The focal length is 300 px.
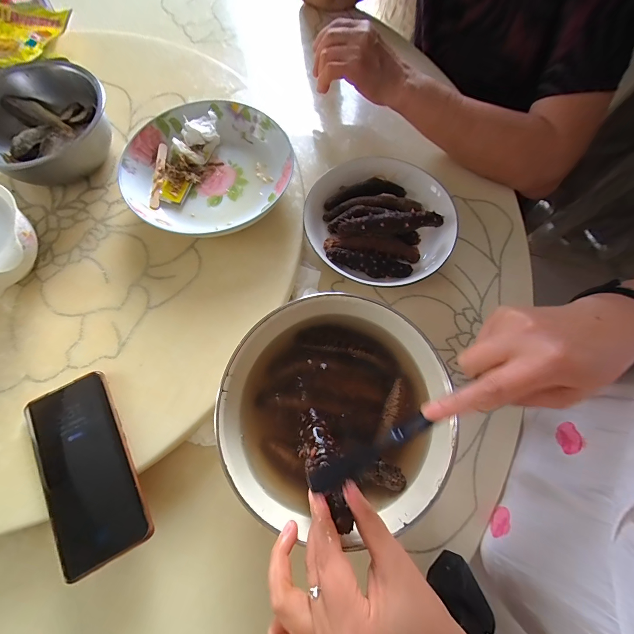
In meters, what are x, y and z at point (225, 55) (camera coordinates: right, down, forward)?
(-0.153, -0.438, 0.497)

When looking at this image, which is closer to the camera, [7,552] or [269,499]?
[269,499]

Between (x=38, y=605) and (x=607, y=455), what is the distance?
1.676ft

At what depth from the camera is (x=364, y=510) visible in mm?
213

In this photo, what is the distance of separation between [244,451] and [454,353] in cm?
25.5

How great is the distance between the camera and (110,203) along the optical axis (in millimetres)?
364

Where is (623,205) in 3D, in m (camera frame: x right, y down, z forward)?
(1.019, -0.372, 0.989)

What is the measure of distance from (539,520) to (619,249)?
49.94 inches

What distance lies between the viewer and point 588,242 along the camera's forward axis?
1.151m

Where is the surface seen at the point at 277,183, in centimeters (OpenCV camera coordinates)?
(-4.7, -16.2, 36.0)

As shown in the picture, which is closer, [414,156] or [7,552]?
[7,552]

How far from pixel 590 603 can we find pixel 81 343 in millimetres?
466

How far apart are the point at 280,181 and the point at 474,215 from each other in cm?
26.9

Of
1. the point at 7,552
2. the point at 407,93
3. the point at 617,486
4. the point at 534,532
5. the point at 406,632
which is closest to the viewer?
the point at 406,632

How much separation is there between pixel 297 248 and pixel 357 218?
3.23 inches

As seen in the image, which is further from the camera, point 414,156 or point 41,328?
point 414,156

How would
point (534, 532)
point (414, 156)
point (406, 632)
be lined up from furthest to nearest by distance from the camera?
point (414, 156)
point (534, 532)
point (406, 632)

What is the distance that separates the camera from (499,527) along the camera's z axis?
0.281m

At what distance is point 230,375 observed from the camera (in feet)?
0.868

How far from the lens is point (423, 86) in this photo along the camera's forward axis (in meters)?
0.385

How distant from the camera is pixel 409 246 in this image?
14.51 inches

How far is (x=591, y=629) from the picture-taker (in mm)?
187

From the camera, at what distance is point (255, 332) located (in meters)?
0.276
